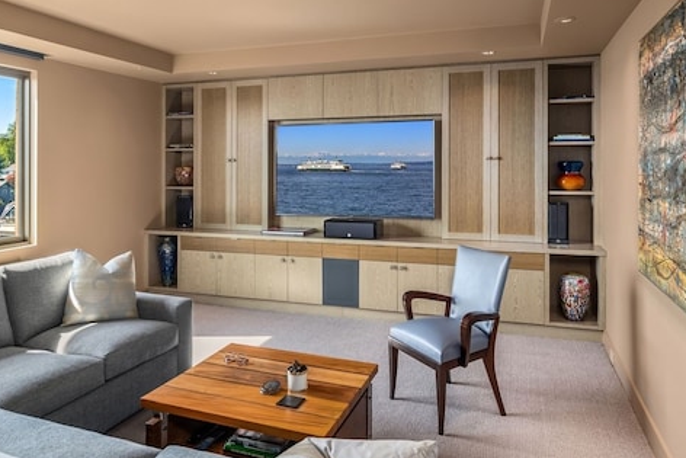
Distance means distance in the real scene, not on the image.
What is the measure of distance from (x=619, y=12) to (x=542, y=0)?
55 centimetres

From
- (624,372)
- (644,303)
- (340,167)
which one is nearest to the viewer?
(644,303)

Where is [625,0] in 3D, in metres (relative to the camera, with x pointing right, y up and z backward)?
(1.60, 1.29, -2.96)

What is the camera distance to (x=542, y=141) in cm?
456

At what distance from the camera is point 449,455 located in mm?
2523

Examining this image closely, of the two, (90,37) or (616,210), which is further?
(90,37)

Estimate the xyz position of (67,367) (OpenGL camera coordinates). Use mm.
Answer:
(-1342, -674, -2528)

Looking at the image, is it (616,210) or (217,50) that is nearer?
(616,210)

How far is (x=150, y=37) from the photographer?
455 cm

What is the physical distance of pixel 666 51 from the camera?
89.7 inches

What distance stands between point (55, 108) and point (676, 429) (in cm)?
493

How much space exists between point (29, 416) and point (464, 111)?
4.02 m

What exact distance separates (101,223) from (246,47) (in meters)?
2.20

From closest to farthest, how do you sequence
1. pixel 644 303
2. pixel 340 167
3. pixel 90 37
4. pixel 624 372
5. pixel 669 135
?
pixel 669 135 < pixel 644 303 < pixel 624 372 < pixel 90 37 < pixel 340 167

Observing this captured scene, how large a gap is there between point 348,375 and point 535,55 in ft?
10.9

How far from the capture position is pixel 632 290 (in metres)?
3.11

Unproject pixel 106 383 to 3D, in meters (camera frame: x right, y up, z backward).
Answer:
(-1.23, -0.81, -2.71)

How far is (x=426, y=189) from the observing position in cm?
500

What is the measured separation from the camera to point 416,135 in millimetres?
4986

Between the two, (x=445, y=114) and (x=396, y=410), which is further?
(x=445, y=114)

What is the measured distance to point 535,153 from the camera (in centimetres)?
459

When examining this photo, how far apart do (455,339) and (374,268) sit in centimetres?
199

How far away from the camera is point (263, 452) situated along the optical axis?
208 cm
